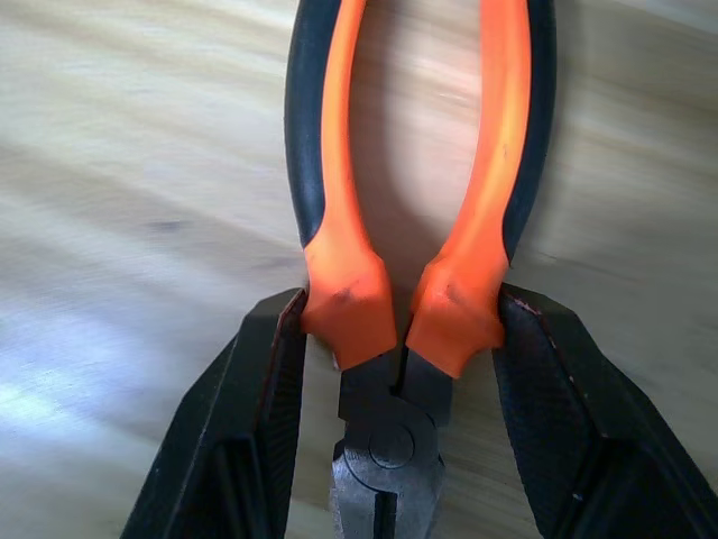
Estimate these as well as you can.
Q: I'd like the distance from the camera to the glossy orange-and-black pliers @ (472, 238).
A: 86 mm
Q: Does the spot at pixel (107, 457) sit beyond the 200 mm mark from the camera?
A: no
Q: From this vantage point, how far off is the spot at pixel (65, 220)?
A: 107 mm
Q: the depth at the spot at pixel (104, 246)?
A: 107 mm
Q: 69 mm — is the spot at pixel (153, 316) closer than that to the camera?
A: no
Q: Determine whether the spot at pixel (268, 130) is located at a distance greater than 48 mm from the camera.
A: yes
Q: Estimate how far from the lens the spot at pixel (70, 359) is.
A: 106 mm
